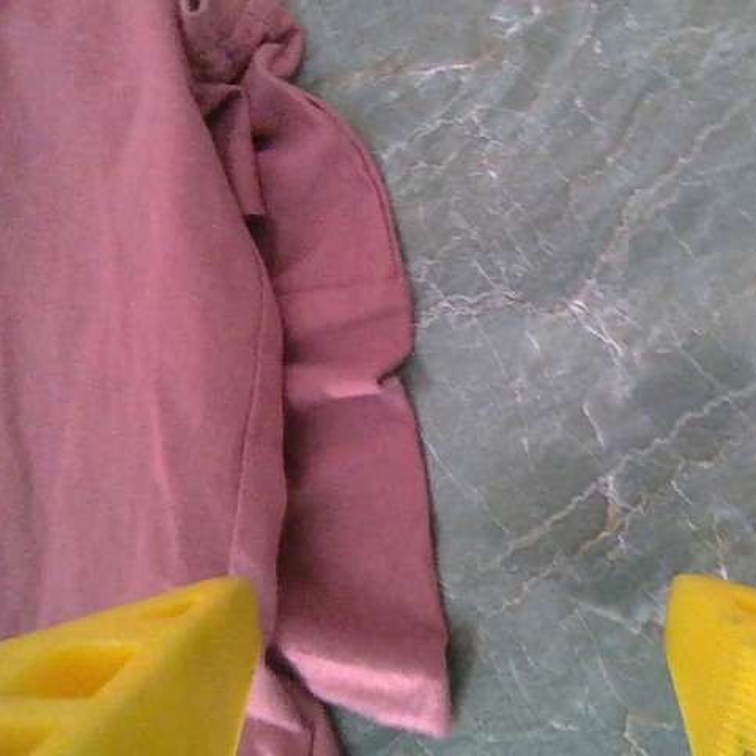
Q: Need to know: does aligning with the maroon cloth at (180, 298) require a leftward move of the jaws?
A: yes
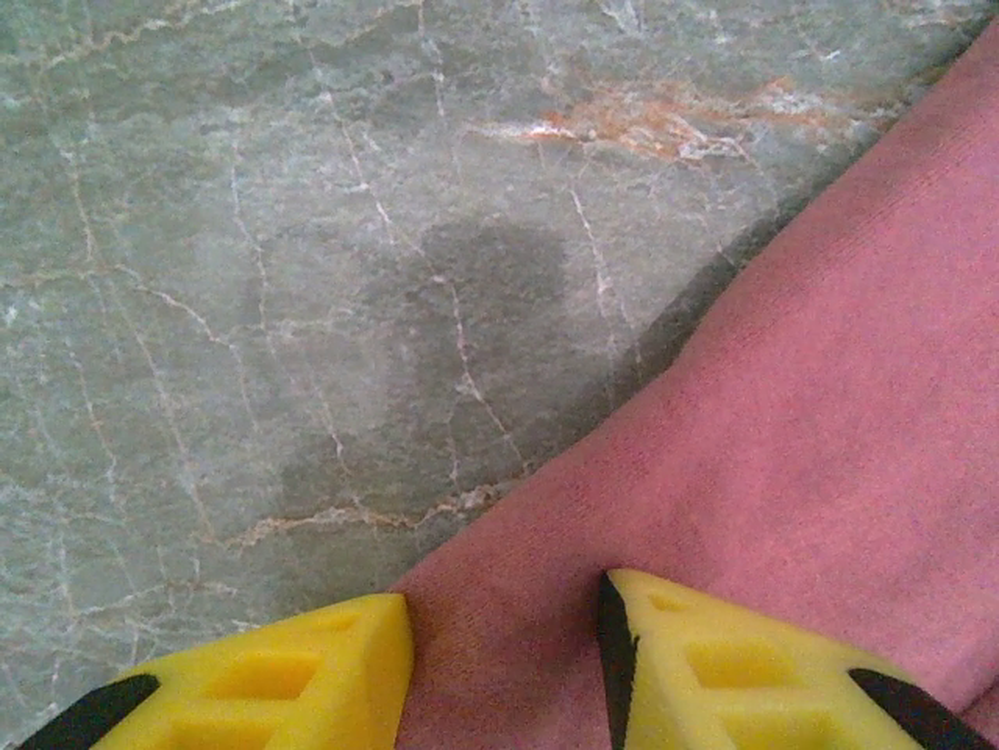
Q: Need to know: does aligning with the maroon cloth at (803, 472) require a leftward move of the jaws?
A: no
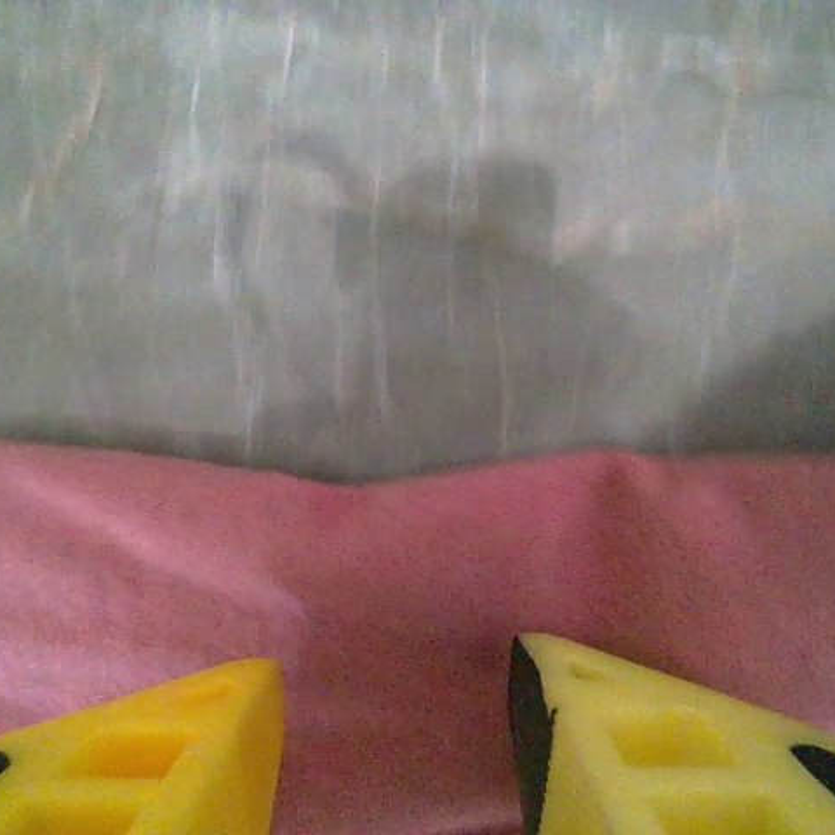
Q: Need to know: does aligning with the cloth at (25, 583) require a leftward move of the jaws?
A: yes
